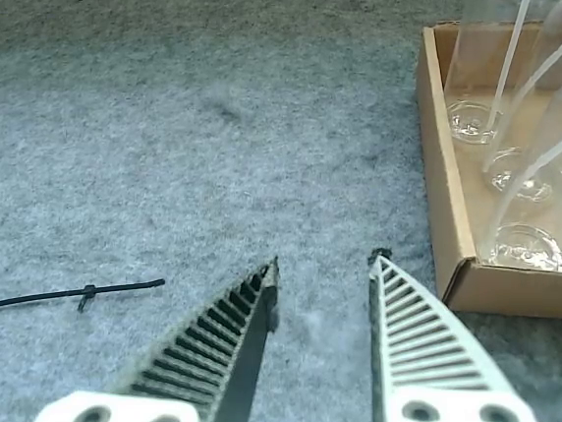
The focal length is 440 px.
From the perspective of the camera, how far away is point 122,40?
12.99 inches

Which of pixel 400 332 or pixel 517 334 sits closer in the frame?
pixel 400 332

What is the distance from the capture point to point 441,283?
180mm

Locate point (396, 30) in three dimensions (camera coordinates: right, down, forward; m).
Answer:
(0.082, -0.127, 0.312)

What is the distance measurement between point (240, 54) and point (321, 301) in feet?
0.635

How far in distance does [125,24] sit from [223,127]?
0.149 meters

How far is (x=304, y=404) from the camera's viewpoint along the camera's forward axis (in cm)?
16.8

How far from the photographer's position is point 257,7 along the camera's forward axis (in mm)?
345

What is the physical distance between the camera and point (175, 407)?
0.244 ft

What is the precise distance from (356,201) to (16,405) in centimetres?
17.0

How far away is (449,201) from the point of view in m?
0.171

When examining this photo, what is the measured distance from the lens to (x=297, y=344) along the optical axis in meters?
0.182

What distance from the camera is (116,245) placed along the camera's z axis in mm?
219

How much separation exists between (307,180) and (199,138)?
0.235 feet

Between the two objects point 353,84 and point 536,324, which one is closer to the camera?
point 536,324

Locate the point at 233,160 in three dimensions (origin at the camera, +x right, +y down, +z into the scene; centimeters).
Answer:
(-2.7, -2.8, 24.8)

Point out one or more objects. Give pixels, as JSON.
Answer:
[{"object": "black cable tie", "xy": [80, 293]}]

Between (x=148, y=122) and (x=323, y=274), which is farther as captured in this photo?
(x=148, y=122)
